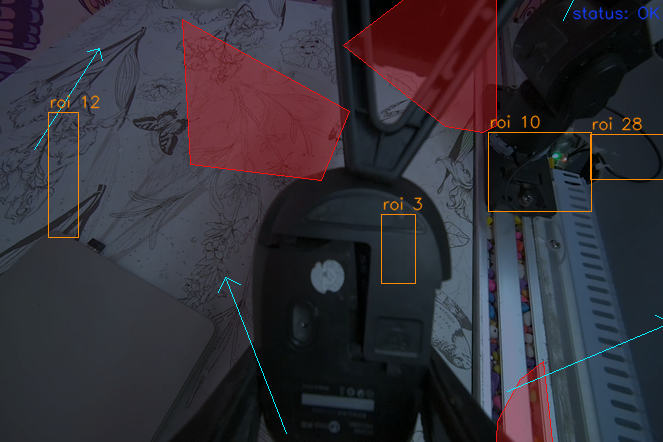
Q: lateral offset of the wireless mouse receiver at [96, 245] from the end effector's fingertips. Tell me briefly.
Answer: My estimate is 24.6 cm left.
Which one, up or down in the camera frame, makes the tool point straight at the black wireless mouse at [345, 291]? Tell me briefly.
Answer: Up, toward the black wireless mouse at [345, 291].
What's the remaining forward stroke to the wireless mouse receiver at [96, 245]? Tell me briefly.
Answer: 14.8 cm more.
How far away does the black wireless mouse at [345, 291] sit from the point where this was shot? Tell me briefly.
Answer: 7.3 cm from the camera.
